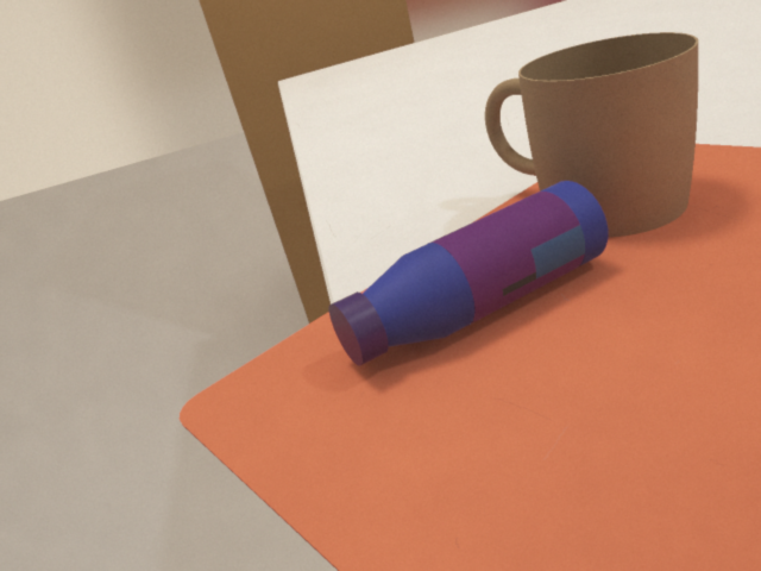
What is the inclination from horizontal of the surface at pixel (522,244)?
55 degrees
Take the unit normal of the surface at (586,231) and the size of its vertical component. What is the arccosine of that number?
77 degrees
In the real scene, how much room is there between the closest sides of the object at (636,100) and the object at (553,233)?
13 millimetres
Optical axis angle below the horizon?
27 degrees
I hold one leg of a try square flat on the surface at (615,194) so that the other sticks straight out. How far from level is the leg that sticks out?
5 degrees
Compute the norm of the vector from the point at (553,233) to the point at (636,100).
77 millimetres
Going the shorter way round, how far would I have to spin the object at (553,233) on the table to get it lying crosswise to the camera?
29 degrees
